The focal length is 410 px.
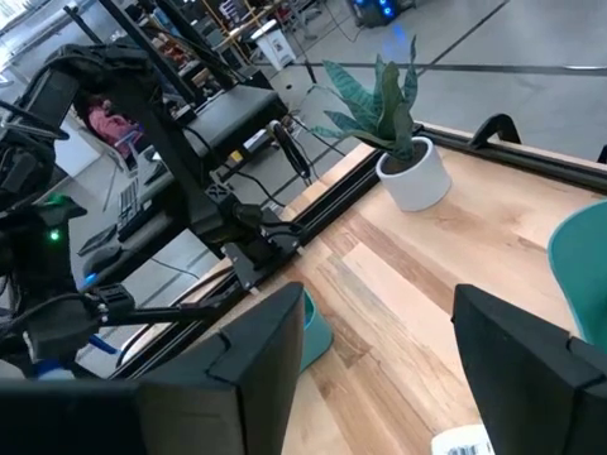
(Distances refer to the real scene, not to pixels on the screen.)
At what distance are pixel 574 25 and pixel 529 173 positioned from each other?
2.708 meters

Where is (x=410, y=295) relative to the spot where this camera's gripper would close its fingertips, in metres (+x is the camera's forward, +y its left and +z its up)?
(0.414, -0.118, -0.068)

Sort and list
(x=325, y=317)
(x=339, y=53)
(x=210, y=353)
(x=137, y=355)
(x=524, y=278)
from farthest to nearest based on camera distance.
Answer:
1. (x=339, y=53)
2. (x=137, y=355)
3. (x=325, y=317)
4. (x=524, y=278)
5. (x=210, y=353)

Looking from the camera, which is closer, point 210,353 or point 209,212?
point 210,353

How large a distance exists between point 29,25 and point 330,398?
5860 millimetres

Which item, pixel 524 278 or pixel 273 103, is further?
pixel 273 103

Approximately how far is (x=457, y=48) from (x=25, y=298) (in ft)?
11.736

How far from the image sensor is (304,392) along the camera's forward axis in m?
0.511

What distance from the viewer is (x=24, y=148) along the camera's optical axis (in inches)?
17.18

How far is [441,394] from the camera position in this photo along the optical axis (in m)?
0.403

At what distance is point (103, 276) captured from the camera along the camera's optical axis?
3.619ft

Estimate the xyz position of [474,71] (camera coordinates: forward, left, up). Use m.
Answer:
(2.825, -1.220, 1.112)

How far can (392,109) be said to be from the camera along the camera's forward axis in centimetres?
52.8

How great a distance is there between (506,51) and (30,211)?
10.266 ft

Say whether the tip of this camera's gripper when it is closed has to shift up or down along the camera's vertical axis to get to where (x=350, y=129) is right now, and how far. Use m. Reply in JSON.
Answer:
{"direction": "up", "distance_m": 0.162}

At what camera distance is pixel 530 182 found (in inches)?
20.97

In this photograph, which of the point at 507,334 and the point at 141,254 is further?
the point at 141,254

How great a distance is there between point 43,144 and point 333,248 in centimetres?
41.9

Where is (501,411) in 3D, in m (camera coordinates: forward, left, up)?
(0.076, -0.039, -0.036)

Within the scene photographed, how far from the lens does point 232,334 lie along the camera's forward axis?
7.6 centimetres

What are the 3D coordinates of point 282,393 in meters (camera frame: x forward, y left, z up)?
(0.084, 0.004, -0.034)

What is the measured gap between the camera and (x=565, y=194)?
483mm

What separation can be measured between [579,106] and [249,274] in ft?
6.605

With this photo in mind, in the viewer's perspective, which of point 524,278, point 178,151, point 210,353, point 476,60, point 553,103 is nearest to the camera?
point 210,353

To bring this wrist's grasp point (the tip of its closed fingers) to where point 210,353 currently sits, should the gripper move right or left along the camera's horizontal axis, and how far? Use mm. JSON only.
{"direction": "left", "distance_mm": 36}

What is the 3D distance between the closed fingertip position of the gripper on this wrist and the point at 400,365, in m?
0.386

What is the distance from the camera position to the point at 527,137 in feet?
6.552
